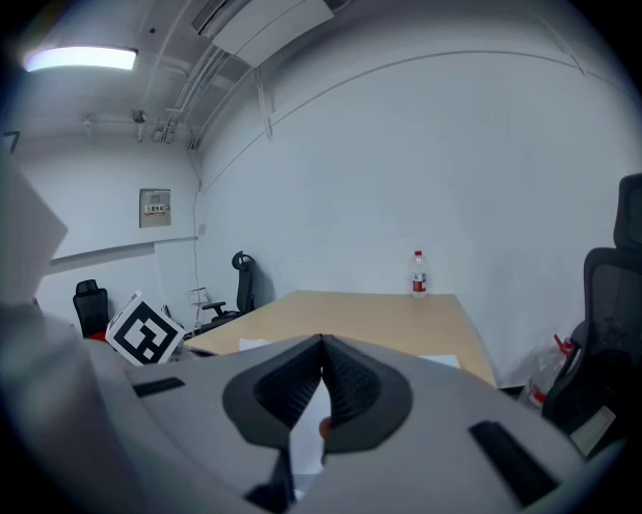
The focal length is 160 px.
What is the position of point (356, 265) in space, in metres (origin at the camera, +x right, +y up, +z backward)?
(0.208, -0.049, -0.892)

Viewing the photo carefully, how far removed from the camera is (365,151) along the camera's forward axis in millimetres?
754

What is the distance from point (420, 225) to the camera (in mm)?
680

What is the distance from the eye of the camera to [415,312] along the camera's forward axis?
22.67 inches

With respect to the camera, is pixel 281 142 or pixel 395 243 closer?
pixel 395 243

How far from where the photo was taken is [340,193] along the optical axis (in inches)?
34.47

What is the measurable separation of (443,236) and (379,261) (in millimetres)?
347

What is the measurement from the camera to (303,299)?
3.093ft

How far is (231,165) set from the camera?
1450 millimetres

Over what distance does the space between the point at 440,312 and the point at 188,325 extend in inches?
114.63

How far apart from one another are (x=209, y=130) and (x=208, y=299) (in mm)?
2590

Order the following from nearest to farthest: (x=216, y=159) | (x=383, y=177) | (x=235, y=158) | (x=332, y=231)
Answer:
(x=383, y=177)
(x=332, y=231)
(x=235, y=158)
(x=216, y=159)

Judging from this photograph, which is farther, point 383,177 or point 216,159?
point 216,159

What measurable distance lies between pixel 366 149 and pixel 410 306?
85.3 cm

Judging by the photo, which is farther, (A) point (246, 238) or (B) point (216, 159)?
(B) point (216, 159)

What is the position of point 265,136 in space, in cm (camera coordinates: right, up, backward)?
(-49.2, 105.1, -112.8)

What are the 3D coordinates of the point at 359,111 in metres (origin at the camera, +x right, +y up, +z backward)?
(0.227, 0.870, -0.715)

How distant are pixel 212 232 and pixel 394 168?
2181 millimetres

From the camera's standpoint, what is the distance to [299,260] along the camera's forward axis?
111.3cm

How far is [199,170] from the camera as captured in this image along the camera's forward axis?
6.487ft

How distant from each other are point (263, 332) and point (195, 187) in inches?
103.04

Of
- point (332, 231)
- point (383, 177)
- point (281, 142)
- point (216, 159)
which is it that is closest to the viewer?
point (383, 177)

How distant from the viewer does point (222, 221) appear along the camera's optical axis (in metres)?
1.65
